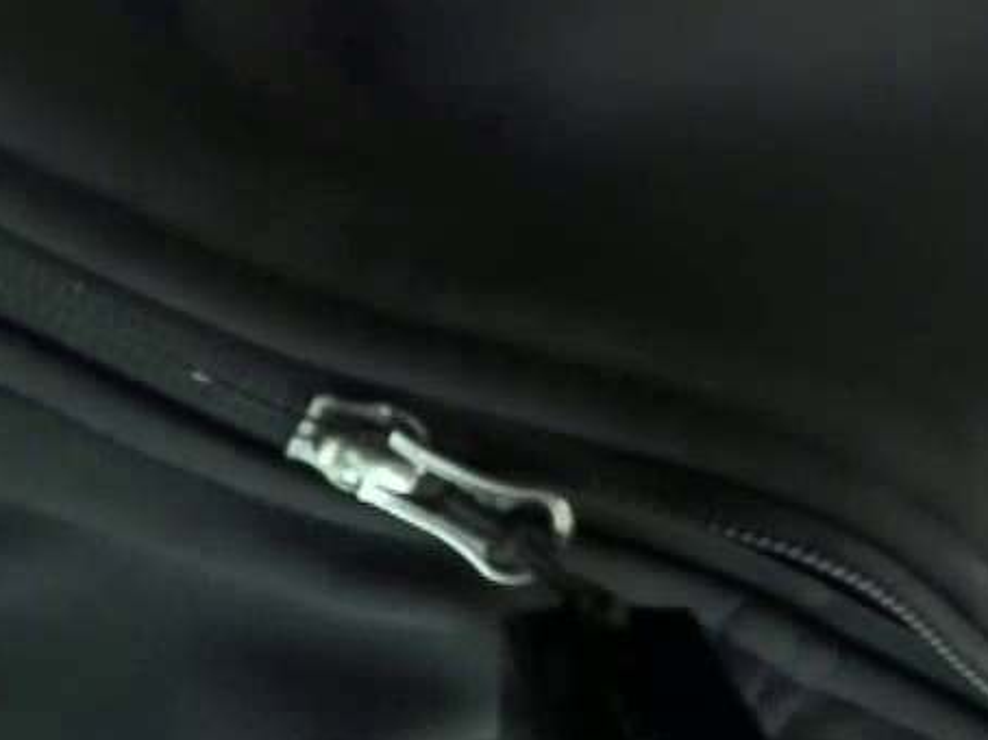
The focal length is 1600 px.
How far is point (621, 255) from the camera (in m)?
0.174
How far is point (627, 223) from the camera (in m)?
0.172
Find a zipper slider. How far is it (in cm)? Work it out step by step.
Position in the image: (364, 442)
Endpoints: (302, 420), (521, 536)
Size in pixels = √((521 − 302)² + (536 − 420)²) = 248 px
True size ≈ 2.9 cm
Depth = focal length × true size / size in pixels = 1600 × 2.9 / 248 = 18.7 cm
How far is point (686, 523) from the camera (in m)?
0.186
